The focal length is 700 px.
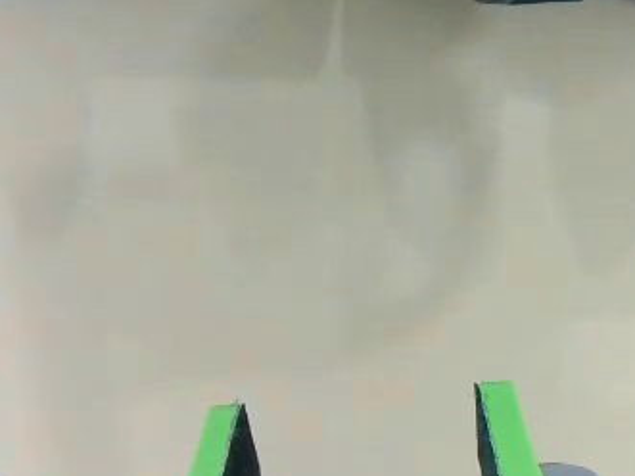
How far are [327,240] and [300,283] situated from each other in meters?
0.031

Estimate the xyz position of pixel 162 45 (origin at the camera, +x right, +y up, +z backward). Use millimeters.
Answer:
(-85, 104, -363)

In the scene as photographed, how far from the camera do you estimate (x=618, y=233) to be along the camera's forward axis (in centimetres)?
39.1

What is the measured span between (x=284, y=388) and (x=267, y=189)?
0.132 metres

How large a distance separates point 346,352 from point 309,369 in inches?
1.04

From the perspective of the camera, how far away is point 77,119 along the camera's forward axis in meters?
0.380

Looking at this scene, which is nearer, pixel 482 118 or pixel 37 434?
pixel 482 118

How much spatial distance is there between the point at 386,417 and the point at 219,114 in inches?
8.64

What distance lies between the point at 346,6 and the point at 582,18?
129 millimetres

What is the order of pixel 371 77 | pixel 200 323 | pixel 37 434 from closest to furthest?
pixel 371 77, pixel 200 323, pixel 37 434

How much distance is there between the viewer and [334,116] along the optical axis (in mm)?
374

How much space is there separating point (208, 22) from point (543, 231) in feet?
0.734

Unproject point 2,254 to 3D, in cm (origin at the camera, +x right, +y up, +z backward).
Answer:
(-20.0, -1.0, -41.3)

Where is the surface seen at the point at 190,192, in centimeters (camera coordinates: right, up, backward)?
(-7.2, 2.6, -39.3)

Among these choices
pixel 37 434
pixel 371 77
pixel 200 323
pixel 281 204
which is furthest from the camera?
pixel 37 434

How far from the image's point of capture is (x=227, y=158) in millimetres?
385

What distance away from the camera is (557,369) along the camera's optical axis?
0.426 meters

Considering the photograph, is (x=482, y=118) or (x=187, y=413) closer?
(x=482, y=118)

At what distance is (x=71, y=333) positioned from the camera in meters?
0.431

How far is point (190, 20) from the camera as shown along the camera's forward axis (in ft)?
1.174

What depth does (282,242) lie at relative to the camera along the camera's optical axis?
15.82 inches

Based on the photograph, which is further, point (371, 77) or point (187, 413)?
point (187, 413)

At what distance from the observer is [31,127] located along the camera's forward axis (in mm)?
383
